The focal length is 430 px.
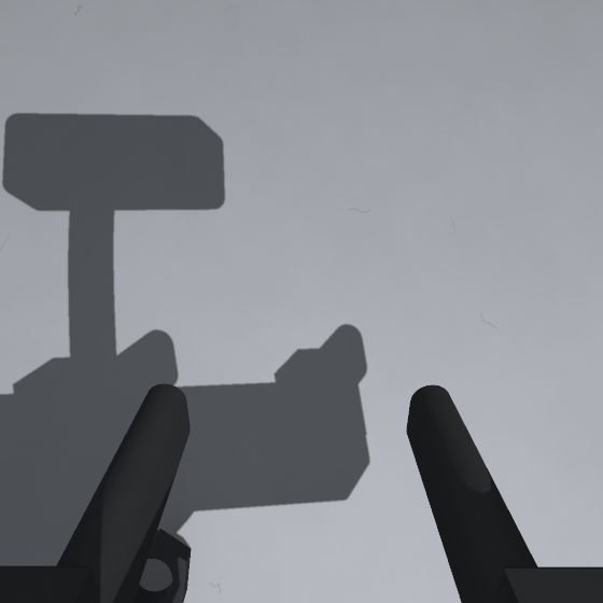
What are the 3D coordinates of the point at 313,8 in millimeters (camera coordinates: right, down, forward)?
(7, -159, 232)

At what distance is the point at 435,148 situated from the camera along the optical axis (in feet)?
0.74

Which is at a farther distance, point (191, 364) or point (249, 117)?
point (249, 117)

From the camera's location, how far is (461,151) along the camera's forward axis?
8.94 inches

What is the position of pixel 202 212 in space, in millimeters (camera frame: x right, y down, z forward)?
(-47, -42, 203)

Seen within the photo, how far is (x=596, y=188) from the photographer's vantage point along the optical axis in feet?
0.77

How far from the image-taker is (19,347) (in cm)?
18.1

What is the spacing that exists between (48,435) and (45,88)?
16.0cm

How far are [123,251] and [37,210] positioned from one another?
42mm

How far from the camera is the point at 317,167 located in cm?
21.5

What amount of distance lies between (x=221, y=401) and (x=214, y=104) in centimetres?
14.5

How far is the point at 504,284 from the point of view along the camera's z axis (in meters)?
0.21

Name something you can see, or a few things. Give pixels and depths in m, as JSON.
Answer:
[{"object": "nut", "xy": [178, 565], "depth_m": 0.161}]

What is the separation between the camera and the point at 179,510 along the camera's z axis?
0.581 feet

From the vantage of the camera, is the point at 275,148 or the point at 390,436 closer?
the point at 390,436

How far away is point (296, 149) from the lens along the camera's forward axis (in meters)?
0.21

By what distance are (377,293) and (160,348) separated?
0.337 feet
